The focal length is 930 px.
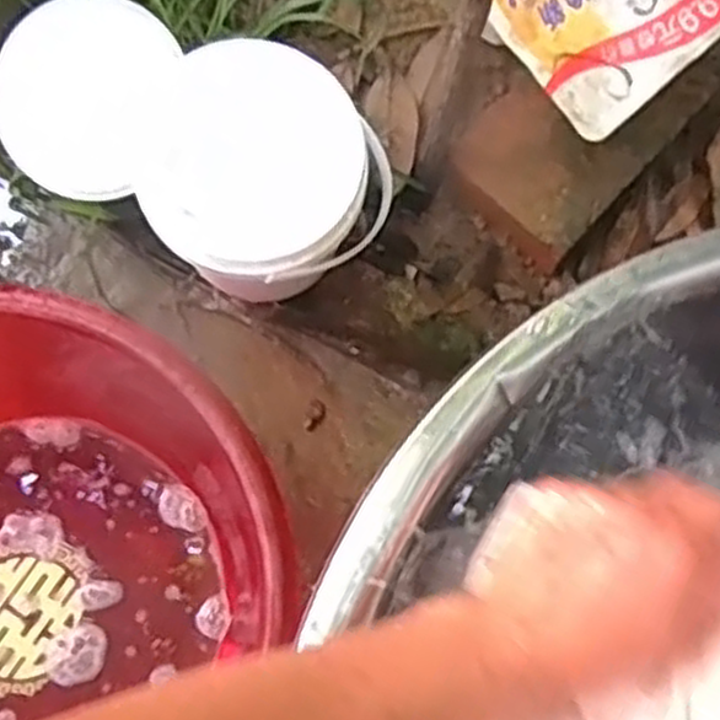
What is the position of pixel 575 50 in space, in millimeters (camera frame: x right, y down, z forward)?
(140, -198, 614)

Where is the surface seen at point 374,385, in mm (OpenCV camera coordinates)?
(11, 19, 643)

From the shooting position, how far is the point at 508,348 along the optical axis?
0.473 meters

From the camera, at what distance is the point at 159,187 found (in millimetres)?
560

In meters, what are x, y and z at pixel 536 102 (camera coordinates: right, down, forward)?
(0.121, -0.174, 0.647)

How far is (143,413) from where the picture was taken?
65.8 centimetres

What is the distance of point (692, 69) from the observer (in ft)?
2.092

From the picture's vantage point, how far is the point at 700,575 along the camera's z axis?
14.36 inches

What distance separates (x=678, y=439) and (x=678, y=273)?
0.089 meters

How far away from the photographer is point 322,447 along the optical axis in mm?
642

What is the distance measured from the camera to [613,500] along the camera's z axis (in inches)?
14.85

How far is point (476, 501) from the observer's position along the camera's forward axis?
0.471 meters

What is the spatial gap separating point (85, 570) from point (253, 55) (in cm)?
34.0

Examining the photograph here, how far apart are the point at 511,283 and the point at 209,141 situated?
0.746 ft

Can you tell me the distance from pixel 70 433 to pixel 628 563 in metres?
0.407

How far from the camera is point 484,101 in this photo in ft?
2.154

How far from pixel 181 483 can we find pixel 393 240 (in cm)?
22.2

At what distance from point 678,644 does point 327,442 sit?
1.042 ft
